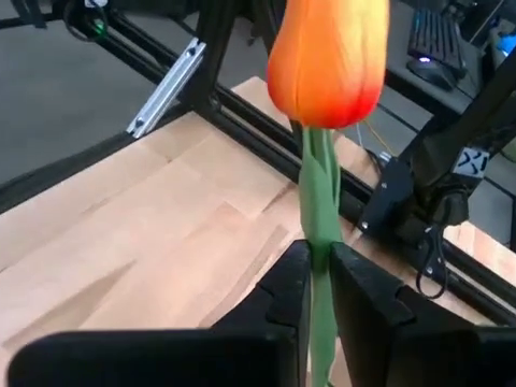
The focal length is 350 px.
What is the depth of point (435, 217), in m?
0.43
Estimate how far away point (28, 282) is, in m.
0.30
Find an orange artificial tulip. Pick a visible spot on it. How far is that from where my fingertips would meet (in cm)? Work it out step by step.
Where the fingertips would meet: at (325, 253), depth ≈ 10.9 cm
Orange artificial tulip: at (326, 60), depth ≈ 8.3 cm
Ahead = object depth - fingertip depth = 8.3 - 10.9 = -2.6 cm
Right of the fingertips ≈ -0.2 cm
Down from the fingertips ≈ -5.0 cm
Total distance = √(ahead² + right² + down²) = √((-2.6)² + (-0.2)² + (-5.0)²) = 5.6 cm
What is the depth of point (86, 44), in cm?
183.0
